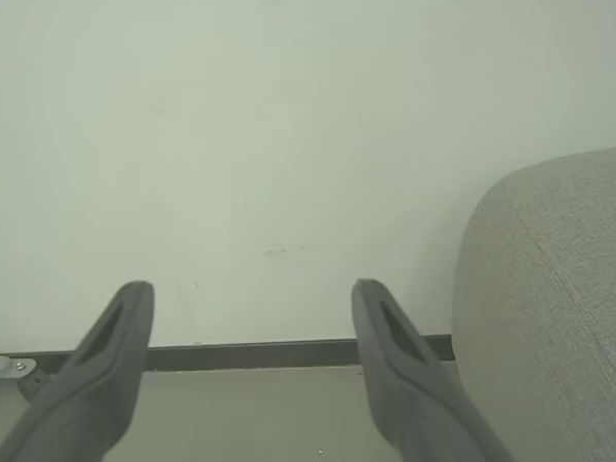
Comparing the spot at (422, 38) with the spot at (75, 206), the object at greater depth is the spot at (75, 206).
The z-distance from the camera to the spot at (47, 179) is 68.9cm.
Of the spot at (417, 455) and the spot at (289, 133), the one in front from the camera's view is the spot at (417, 455).
In camera coordinates, the spot at (265, 167) has a depth of 64.9cm.
The estimated depth of the spot at (15, 71) from the camera is 62.2cm.
